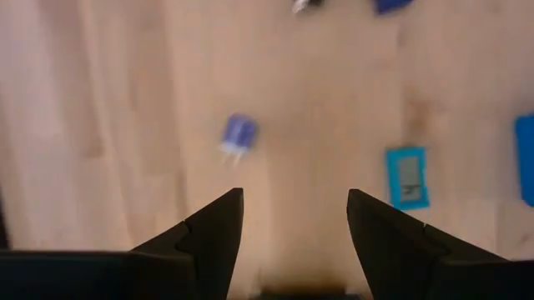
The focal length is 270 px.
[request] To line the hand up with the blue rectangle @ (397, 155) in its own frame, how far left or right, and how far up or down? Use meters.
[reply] right: 0.123 and down: 0.043
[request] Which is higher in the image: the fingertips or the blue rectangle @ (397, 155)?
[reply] the blue rectangle @ (397, 155)
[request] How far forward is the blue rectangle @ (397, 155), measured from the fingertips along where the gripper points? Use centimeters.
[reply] 16.8
